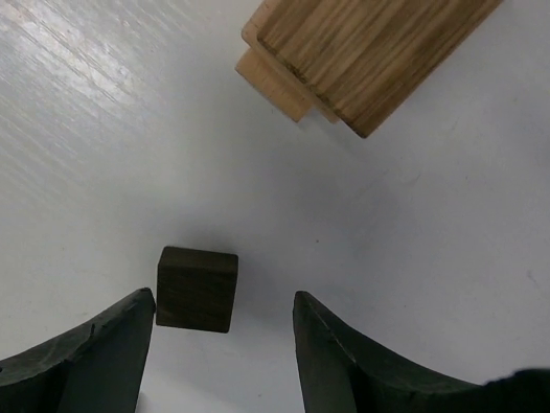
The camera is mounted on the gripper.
The long brown wood block at (361,54) is where the dark brown cube at (197,279) has to end up. Which way does it move, left or right?
Answer:
right
Destination is the dark brown cube at (197,279). Moving the long brown wood block at (361,54) there: closer to the camera or farther from the camera?
Answer:
farther
With respect to the long brown wood block at (361,54), does the dark brown cube at (197,279) appear down or up in the frame?
Answer:
down
